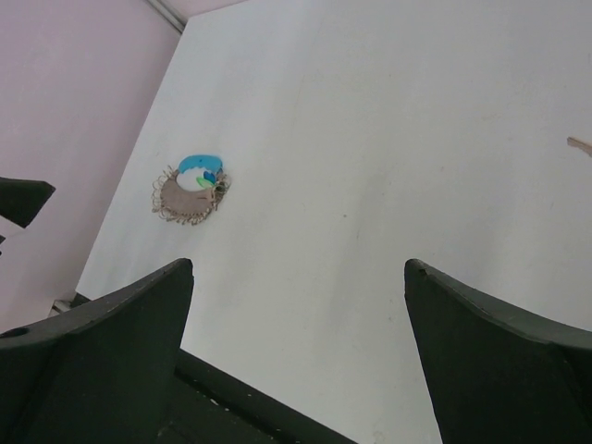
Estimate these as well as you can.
the spot at pixel (309, 168) vs the spot at pixel (37, 267) farther ... spot at pixel (37, 267)
distance from the spot at pixel (95, 278) to the spot at pixel (19, 163) (cm) ... 26.5
closer one (the spot at pixel (123, 420), the spot at pixel (95, 278)) ... spot at pixel (123, 420)
